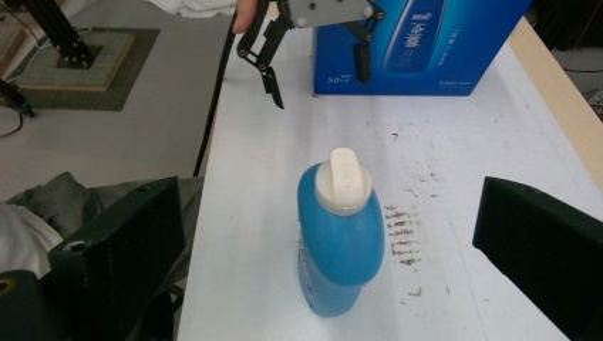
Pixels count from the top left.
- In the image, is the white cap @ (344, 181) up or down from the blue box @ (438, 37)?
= down
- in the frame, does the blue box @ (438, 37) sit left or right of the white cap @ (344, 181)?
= right
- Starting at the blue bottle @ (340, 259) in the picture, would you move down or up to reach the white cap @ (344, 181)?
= up
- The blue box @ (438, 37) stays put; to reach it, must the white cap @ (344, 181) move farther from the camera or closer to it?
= farther
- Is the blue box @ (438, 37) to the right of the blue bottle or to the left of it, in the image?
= right
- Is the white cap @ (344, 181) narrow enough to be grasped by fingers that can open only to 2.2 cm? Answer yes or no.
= no
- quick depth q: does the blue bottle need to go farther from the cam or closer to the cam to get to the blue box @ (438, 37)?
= farther
